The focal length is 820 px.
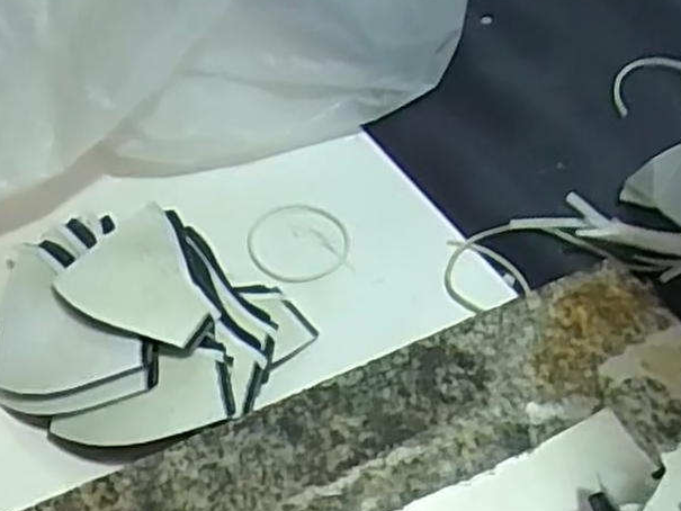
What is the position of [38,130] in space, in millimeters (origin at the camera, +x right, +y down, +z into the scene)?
(-138, -58, 371)

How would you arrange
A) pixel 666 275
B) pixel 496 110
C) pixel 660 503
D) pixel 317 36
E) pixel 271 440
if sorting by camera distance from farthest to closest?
pixel 496 110 → pixel 317 36 → pixel 666 275 → pixel 271 440 → pixel 660 503

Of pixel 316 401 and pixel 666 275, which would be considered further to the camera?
pixel 666 275

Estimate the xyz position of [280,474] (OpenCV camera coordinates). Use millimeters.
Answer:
(-20, 74, 278)

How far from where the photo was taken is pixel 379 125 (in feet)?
1.423

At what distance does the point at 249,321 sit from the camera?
1.115 feet

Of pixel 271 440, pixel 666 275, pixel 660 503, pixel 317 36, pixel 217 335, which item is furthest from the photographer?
pixel 317 36

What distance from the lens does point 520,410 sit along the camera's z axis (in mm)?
295

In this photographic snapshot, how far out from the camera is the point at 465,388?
0.300m

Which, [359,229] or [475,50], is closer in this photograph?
[359,229]

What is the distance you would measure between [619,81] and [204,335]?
0.284 metres

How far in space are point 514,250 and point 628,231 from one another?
49mm

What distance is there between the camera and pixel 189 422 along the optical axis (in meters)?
0.296

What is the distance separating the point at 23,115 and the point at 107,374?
13.9 cm

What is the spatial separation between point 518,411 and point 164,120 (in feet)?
0.714

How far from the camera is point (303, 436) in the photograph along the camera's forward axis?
0.941 feet

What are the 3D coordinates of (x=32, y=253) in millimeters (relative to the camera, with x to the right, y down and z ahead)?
(-136, -1, 358)

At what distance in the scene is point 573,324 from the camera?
31.9 cm

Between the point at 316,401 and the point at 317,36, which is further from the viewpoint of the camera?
the point at 317,36

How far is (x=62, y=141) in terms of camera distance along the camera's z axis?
36.8 centimetres

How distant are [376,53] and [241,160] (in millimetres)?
86

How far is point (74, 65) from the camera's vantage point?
0.389 meters

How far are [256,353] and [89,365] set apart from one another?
0.064m
